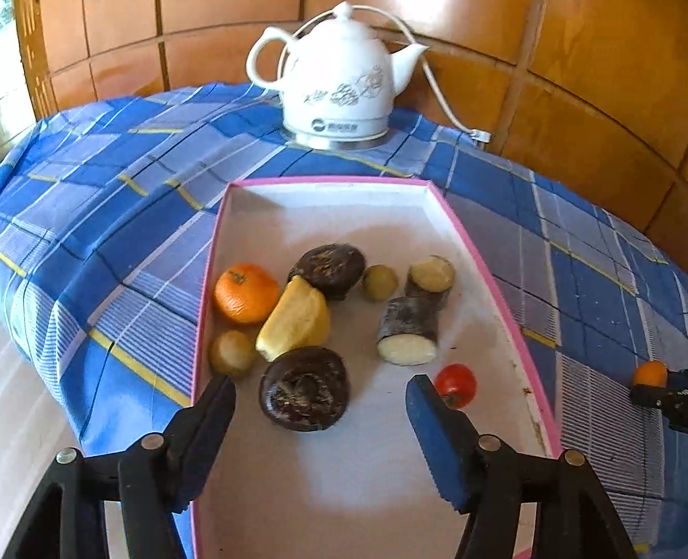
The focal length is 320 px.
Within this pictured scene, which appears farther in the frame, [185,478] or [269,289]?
[269,289]

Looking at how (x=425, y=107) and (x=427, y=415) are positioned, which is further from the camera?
(x=425, y=107)

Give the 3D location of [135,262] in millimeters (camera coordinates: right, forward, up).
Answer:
(-172, 220, 16)

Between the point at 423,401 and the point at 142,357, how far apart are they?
16.9 cm

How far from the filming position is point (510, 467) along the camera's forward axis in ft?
0.203

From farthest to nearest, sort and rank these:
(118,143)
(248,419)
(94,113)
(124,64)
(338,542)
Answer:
(124,64)
(94,113)
(118,143)
(248,419)
(338,542)

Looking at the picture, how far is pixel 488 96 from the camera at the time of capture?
0.430 m

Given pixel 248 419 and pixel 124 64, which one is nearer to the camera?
pixel 248 419

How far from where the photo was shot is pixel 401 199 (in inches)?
11.47

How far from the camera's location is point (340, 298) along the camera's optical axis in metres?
0.195

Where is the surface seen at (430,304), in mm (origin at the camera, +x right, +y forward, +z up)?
(50, 179, -14)

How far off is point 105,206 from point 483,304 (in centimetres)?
36.8

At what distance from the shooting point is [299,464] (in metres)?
0.141

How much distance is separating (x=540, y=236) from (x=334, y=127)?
281 millimetres

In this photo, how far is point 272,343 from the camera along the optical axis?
6.20 inches

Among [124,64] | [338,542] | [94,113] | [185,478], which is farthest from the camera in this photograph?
[124,64]

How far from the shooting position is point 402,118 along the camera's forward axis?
1.625 feet

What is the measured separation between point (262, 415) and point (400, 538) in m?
0.101

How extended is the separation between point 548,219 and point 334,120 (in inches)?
12.03

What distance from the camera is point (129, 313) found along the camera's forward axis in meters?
0.187

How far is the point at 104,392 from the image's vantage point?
0.499 ft

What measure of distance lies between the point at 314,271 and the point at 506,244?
8.41 inches

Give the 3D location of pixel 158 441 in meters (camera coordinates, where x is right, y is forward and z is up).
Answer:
(-0.049, 0.065, -0.043)
